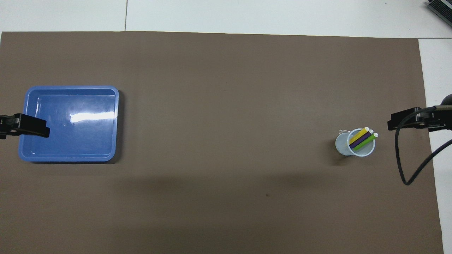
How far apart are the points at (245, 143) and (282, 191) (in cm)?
21.3
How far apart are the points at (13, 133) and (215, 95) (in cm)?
58.7
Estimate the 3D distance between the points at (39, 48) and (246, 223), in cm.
101.4
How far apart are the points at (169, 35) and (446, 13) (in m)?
1.07
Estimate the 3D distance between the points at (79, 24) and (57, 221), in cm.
72.8
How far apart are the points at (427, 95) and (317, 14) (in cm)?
51.1
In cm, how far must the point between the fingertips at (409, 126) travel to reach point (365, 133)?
24.8
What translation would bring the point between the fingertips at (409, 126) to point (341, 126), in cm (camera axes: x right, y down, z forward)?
1.8, -0.2, 35.2
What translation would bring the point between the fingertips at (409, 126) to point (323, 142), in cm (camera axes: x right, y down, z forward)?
-5.0, 5.8, 34.7
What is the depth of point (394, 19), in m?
0.95
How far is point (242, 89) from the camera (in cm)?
90.4
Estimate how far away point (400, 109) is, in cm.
89.4
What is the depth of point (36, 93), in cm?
87.8
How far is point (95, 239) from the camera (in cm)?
81.6
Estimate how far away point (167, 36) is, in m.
0.93
